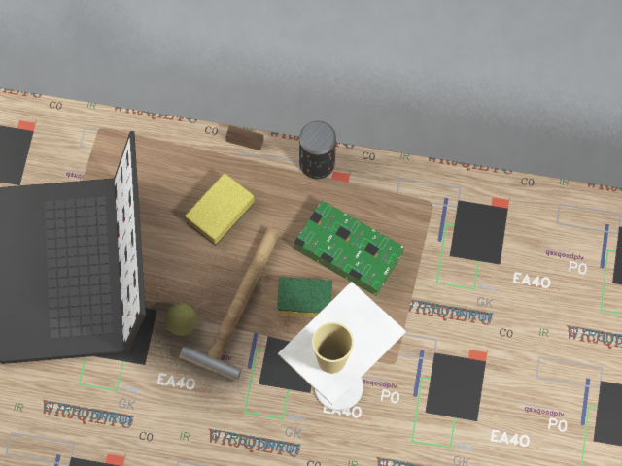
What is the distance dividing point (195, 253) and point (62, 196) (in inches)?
10.55

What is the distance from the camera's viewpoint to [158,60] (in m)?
4.14

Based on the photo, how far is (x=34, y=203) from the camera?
323.3 centimetres

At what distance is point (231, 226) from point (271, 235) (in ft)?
0.26

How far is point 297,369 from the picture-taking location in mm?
2858

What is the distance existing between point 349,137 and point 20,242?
1.09 m

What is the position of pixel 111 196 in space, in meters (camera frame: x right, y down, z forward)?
(-0.366, -0.067, 3.239)

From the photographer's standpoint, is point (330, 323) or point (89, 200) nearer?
point (330, 323)

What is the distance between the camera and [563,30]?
4.17 meters

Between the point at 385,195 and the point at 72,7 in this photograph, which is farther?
the point at 72,7

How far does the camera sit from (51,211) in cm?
322.7

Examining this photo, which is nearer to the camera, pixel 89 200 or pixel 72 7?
pixel 89 200

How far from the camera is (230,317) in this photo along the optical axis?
3143mm

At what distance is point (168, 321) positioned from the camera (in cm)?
311.9

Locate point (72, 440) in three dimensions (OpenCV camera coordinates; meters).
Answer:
(-0.416, 0.362, 3.088)

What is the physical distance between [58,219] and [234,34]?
1079 millimetres

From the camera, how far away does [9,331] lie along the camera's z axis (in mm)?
3146
